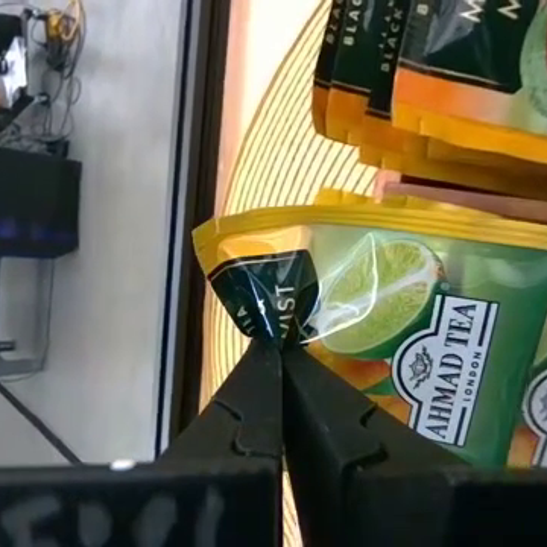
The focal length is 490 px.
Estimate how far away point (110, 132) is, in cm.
213.7
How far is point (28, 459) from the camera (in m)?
2.856
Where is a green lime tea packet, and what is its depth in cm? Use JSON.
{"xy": [409, 289], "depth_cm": 10.6}
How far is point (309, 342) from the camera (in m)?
0.109
